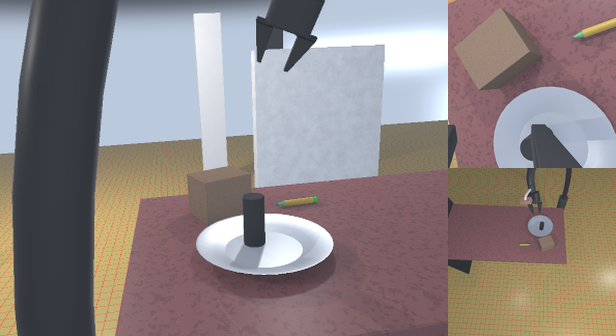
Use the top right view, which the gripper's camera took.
Q: What distance is the plate from the robot's fingertips?
A: 30.3 cm
Q: If the gripper moves 10 cm in the direction it points, is it still short of the box, or not? (Y/N)
A: Y
